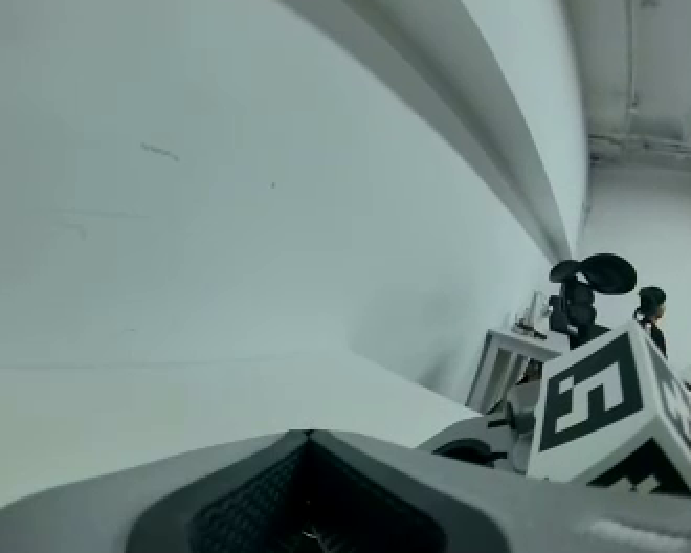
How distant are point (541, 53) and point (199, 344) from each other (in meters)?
1.449

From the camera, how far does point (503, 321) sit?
1.800 m

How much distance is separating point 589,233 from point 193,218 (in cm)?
484.8

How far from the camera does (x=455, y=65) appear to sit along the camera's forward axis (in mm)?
683

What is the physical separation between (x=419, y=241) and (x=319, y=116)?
44.9 cm

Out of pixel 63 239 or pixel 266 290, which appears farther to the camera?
pixel 266 290

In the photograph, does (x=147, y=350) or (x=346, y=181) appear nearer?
(x=147, y=350)

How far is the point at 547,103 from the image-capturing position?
1077 millimetres

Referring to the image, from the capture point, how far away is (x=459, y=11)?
0.498 m

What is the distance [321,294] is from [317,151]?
261mm

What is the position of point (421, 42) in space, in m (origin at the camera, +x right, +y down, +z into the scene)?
(0.185, -0.538, 0.630)

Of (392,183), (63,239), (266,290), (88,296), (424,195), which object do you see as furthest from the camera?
(424,195)

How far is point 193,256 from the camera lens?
39.8cm

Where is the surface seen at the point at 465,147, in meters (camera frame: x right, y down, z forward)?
(0.382, -0.404, 0.932)

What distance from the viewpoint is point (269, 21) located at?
1.273ft

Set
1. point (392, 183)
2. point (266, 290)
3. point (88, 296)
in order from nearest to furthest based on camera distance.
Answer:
point (88, 296) < point (266, 290) < point (392, 183)

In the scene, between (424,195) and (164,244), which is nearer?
(164,244)

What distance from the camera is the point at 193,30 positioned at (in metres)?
0.317

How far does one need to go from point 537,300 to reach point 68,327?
193.5 centimetres

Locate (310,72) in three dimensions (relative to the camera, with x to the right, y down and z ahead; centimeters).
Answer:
(-5.2, -33.8, 46.6)

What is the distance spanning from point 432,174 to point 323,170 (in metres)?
0.394

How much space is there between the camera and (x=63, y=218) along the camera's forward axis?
268 mm

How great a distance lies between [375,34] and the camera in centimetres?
55.0
